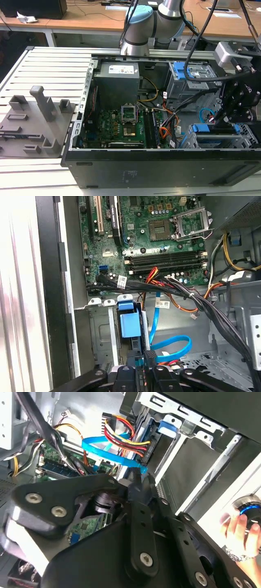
Taking depth into account, point (205, 214) and the disk at (129, 324) are 0.263 m apart.
The camera is separated from the disk at (129, 324) by 0.181 m.
Point (191, 241) lies at roughly 0.326 m from the camera.
The distance between the lens and point (40, 366) is 0.336 m.
A string stretched from point (40, 366) to point (191, 241) would measure 0.403 m.
From point (165, 232) to point (79, 334) it is 0.250 m.
The depth of point (144, 241) is 0.326 m.
